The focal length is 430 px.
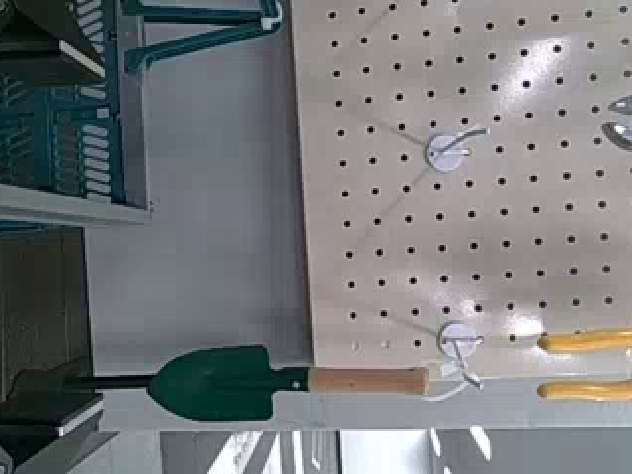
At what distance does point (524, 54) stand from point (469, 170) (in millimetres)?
120

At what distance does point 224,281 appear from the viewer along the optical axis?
0.460 metres

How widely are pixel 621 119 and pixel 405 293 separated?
0.249 m

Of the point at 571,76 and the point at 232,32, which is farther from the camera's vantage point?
the point at 571,76

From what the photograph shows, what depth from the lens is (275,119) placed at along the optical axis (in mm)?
453

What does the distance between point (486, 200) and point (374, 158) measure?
0.110m

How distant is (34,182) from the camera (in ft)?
1.092

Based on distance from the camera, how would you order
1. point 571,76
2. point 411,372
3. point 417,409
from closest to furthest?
point 411,372 < point 571,76 < point 417,409

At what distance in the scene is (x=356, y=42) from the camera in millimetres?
409

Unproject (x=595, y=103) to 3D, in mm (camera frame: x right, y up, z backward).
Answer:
(252, 121, -386)

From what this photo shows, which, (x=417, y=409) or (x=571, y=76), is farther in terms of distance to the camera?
(x=417, y=409)

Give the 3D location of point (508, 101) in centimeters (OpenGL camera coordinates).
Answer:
(17.7, 12.5, -39.3)

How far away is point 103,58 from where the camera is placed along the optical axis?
1.085 feet

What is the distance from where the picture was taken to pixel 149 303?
1.542 feet

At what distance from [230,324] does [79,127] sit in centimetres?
23.9

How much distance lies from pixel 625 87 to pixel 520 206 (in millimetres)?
140

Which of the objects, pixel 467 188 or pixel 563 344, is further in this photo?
pixel 467 188

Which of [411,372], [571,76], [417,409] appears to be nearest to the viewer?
[411,372]

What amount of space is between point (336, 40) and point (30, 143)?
11.17 inches

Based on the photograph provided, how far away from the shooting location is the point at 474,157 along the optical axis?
0.396m

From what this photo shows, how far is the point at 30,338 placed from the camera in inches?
15.69

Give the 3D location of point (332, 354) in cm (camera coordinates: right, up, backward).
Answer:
(1.6, -11.2, -40.7)

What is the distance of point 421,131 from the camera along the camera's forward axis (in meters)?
0.401
